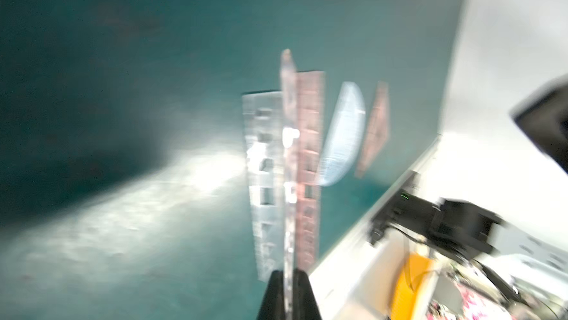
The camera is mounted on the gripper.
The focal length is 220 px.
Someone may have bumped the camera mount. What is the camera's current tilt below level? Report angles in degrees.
44 degrees
